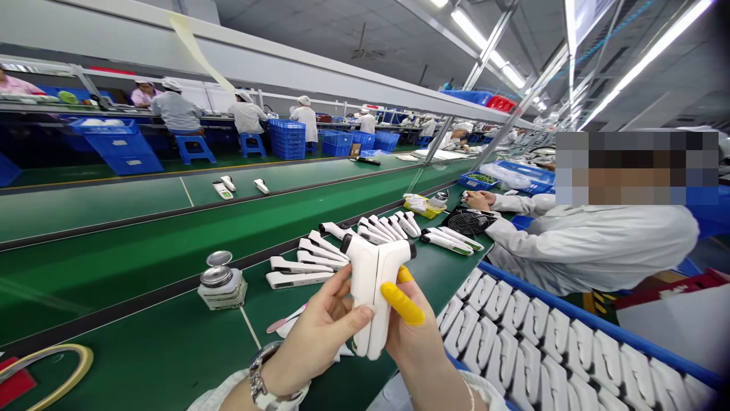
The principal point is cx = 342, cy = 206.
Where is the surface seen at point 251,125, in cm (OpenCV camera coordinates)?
(-140.5, -167.0, 276.2)

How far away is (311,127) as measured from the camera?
10.683 feet

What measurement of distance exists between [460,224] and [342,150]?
3710mm

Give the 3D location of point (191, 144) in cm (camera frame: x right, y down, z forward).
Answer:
(-228.6, -125.3, 269.4)

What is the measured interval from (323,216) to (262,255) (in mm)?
258

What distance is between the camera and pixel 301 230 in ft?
1.768

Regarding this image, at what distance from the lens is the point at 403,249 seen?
0.623 feet

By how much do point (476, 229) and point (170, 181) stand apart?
125.8cm

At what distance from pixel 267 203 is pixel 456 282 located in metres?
0.693

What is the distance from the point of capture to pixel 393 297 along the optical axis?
16.5cm

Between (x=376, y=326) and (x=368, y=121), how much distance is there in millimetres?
4753

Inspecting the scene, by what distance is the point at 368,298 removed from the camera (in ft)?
0.586

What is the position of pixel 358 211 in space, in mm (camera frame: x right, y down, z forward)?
(62, 22, 679)

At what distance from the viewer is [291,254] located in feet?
1.475

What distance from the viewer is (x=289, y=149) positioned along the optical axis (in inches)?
120.99

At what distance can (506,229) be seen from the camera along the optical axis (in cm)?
62.2

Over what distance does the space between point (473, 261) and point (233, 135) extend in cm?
514.6

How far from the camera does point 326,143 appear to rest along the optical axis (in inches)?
149.64
